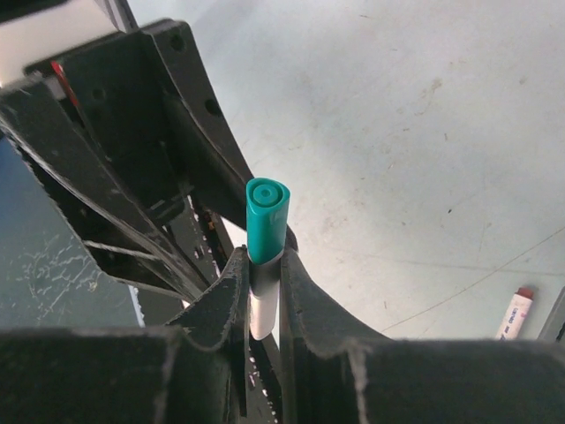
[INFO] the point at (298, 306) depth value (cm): 9.0
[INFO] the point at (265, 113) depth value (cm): 45.5
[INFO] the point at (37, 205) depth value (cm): 60.9
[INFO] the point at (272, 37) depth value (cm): 47.7
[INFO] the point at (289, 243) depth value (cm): 17.6
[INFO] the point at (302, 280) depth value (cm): 10.7
